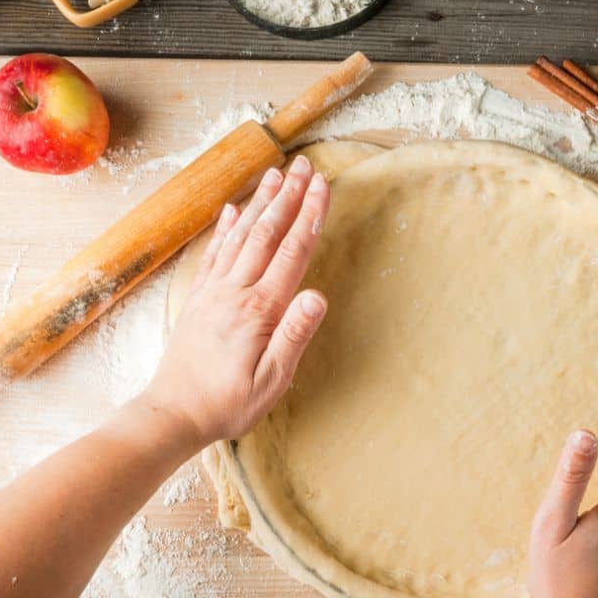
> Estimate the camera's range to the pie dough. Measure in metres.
about 0.673 m
